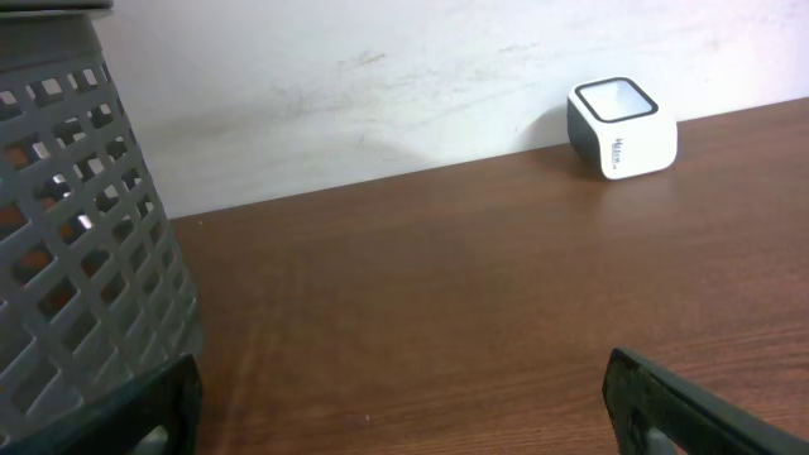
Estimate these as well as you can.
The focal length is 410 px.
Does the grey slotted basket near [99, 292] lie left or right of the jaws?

left

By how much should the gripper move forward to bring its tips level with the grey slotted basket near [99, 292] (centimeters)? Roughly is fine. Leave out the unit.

14

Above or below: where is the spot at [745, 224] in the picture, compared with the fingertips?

above

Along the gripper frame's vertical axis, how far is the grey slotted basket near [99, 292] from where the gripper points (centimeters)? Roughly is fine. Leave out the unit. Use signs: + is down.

7

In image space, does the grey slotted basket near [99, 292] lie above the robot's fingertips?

yes

